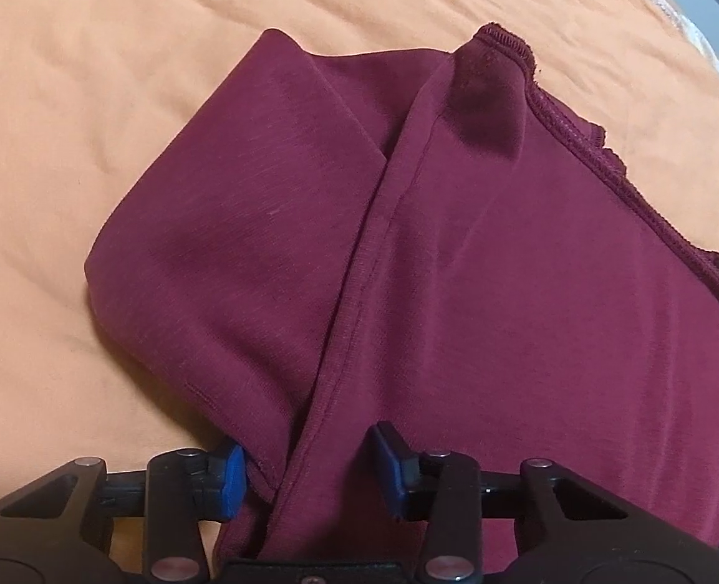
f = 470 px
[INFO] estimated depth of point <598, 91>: 28 cm
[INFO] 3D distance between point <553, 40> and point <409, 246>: 23 cm
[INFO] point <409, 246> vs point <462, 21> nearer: Point <409, 246>
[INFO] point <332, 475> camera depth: 14 cm
